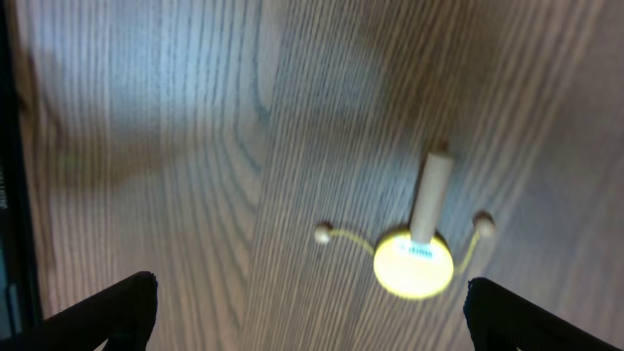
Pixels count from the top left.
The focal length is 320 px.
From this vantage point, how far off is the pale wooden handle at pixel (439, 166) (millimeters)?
180mm.
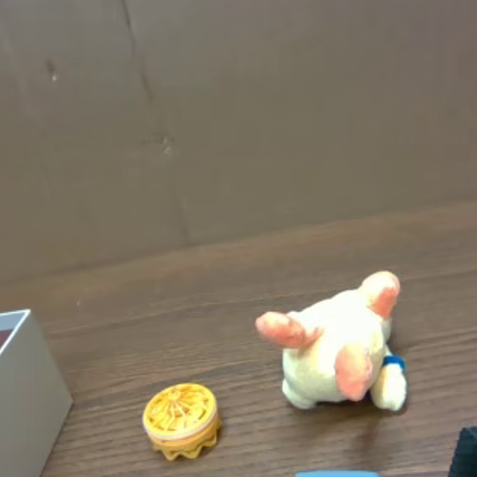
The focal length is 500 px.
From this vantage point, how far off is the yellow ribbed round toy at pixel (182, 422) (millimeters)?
332mm.
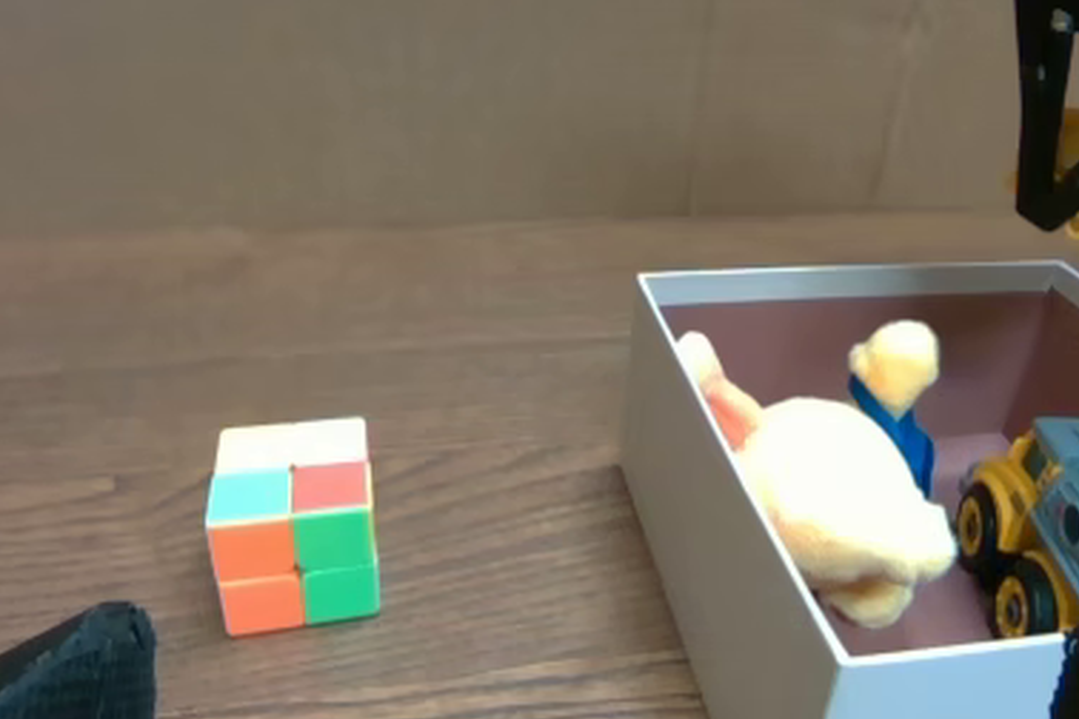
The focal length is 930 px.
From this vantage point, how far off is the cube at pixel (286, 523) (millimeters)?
284mm.
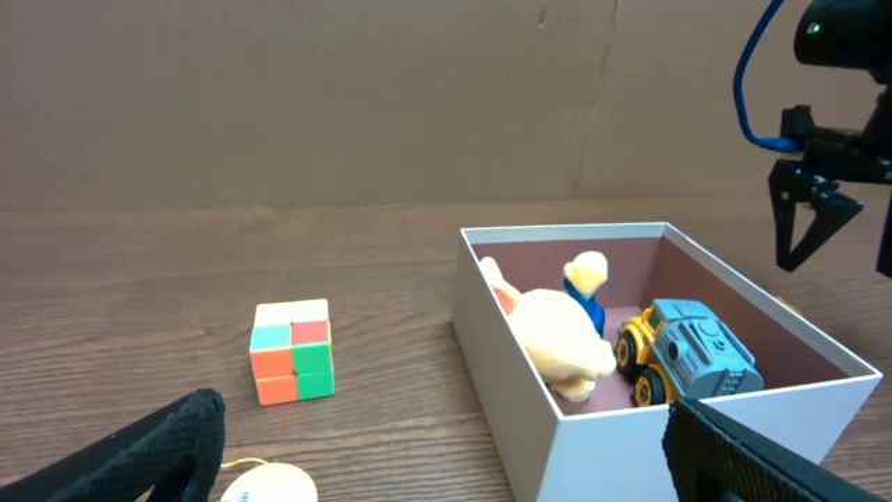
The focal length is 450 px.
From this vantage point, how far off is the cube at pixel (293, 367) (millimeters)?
293mm.
